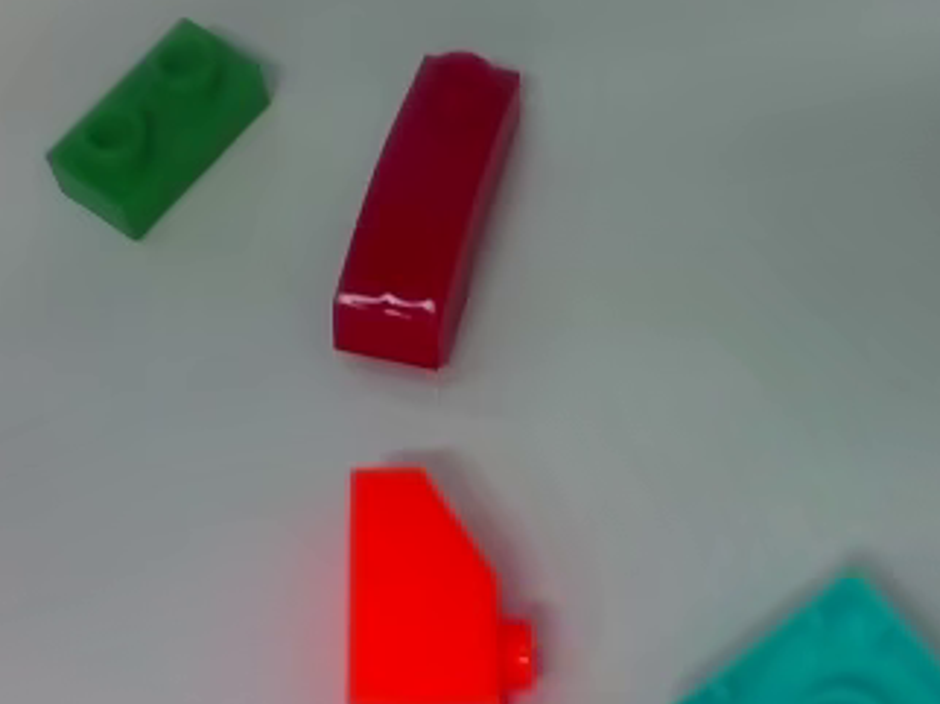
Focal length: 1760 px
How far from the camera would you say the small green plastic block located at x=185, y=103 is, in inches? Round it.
10
